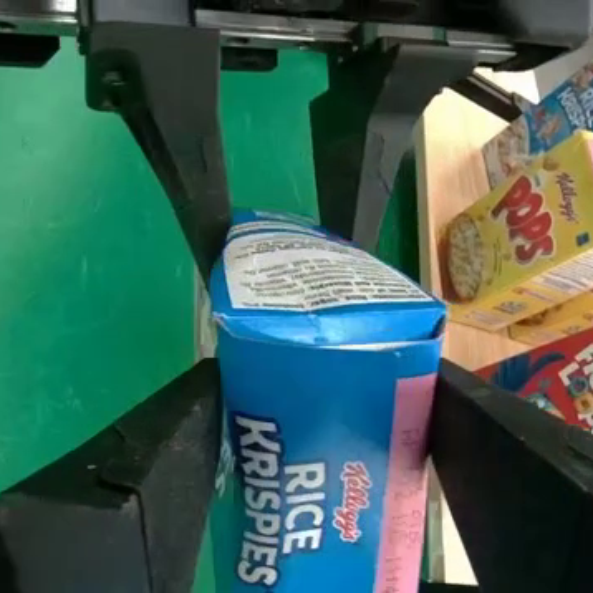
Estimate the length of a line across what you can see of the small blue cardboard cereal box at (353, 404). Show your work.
Real size ≈ 3.4 cm
Endpoints: (226, 404), (431, 404)
Size in pixels = 431 - 226 = 205 px
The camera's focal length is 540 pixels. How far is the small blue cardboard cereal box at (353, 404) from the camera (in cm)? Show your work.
Distance = focal length · real size / size in pixels = 540 · 3.4 / 205 = 9.0 cm
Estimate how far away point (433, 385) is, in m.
0.093
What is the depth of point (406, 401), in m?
0.087
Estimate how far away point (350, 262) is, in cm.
10.6
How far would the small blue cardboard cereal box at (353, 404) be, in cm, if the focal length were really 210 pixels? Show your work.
Distance = focal length · real size / size in pixels = 210 · 3.4 / 205 = 3.5 cm
